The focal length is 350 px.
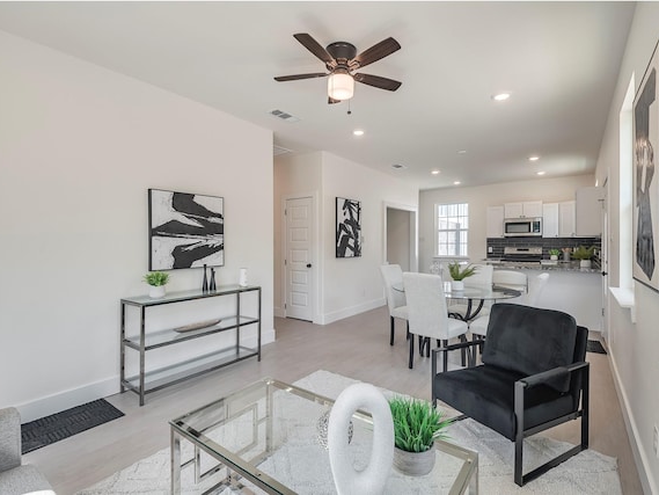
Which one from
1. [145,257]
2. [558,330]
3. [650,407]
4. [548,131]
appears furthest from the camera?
[548,131]

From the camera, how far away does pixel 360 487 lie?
116cm

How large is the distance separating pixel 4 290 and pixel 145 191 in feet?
4.08

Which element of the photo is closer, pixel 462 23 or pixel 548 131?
pixel 462 23

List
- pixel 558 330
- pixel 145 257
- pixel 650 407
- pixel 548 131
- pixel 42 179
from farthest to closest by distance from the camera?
pixel 548 131 → pixel 145 257 → pixel 42 179 → pixel 558 330 → pixel 650 407

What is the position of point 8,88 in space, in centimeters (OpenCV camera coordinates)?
(-224, -111, 247)

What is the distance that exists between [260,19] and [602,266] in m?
4.76

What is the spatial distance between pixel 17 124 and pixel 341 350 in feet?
11.6

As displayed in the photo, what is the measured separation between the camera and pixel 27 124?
8.37ft

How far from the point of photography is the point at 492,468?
1974 millimetres

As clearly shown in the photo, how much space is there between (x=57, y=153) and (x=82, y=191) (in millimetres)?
316

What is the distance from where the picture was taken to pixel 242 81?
3.13 meters

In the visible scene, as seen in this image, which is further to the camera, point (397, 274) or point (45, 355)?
point (397, 274)

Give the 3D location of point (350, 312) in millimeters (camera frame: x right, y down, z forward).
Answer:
(369, 1133, 6044)

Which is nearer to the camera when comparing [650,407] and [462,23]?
[650,407]

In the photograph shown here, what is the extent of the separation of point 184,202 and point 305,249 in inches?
97.5

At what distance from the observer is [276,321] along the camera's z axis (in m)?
5.61

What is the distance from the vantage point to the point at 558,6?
6.87 ft

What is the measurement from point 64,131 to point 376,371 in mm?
3398

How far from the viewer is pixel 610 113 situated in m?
3.60

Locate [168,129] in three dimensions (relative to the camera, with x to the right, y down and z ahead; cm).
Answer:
(-155, -114, 337)

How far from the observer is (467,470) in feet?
4.30

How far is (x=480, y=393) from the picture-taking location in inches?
78.8
